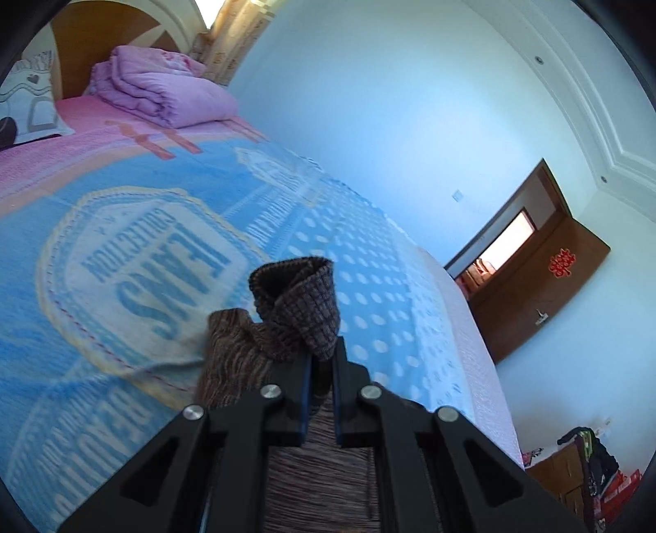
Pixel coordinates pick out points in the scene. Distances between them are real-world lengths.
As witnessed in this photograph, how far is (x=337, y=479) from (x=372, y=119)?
6.608 feet

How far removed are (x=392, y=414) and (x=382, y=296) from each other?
0.498 m

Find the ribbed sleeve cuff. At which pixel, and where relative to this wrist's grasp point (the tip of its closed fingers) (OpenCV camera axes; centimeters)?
(295, 304), offset (-1.0, -2.5, -3.2)

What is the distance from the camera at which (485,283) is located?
7.927ft

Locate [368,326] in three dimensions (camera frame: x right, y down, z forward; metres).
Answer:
(0.086, 0.083, 0.440)

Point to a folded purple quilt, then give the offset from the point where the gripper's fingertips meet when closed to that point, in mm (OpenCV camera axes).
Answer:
[164, 90], offset (-419, -544, 297)

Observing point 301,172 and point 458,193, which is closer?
point 301,172

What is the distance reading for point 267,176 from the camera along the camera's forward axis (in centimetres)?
62.8

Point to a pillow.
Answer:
(29, 103)

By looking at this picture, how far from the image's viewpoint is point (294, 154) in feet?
3.376

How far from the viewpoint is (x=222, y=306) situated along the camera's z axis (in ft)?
0.910

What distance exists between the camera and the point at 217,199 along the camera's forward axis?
0.414 meters

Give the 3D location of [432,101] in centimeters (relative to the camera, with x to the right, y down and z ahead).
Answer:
(86.1, -137.5, 143.0)

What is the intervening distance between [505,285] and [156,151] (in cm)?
288.3

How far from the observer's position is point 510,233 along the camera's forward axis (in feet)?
10.116

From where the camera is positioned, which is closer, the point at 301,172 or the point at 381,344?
the point at 381,344

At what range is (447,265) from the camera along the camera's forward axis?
218.9 centimetres

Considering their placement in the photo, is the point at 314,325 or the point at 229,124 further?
the point at 229,124

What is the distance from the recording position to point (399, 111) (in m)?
1.516

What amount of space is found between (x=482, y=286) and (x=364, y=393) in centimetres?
299.5
